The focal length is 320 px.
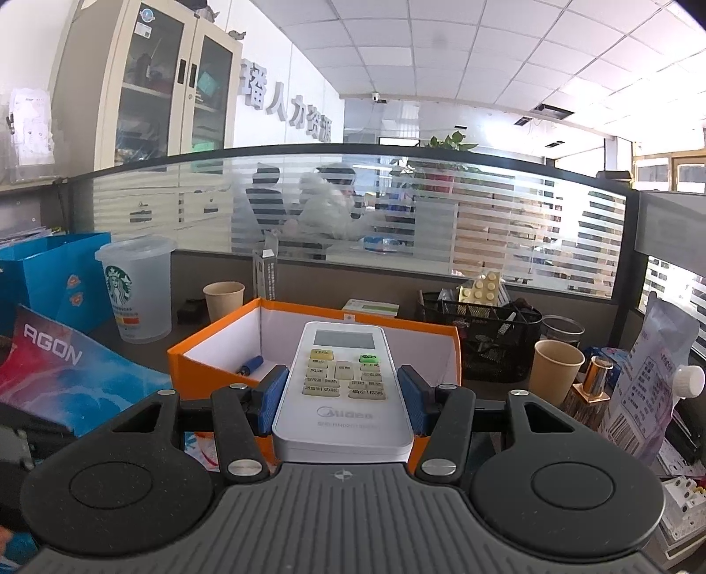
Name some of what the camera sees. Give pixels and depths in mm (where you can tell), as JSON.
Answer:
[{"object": "white Midea remote control", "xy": [343, 388], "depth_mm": 123}, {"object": "blue bag", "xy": [53, 274]}, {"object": "orange box", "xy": [207, 358]}, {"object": "black mesh organizer", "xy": [493, 335]}]

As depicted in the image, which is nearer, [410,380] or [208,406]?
[208,406]

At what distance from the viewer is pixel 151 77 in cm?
85.2

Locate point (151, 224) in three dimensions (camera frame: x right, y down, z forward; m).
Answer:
(-0.461, -0.167, 0.701)

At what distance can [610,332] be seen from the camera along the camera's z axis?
0.484m

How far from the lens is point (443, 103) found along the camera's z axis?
4.273 m

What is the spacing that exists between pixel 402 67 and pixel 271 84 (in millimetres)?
1756

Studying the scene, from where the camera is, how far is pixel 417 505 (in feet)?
0.152

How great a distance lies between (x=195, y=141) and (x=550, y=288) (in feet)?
4.544

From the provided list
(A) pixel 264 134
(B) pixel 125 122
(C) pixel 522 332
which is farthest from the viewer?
(A) pixel 264 134

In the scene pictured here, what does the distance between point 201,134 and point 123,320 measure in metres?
1.076

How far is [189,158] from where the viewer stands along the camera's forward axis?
2.047 ft

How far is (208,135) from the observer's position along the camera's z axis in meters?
1.297

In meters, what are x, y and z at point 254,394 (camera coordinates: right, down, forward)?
(-0.027, 0.032, 0.099)

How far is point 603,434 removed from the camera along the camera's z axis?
19.6cm

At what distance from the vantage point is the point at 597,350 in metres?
0.413

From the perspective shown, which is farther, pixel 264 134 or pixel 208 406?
pixel 264 134

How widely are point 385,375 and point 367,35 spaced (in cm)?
341.9
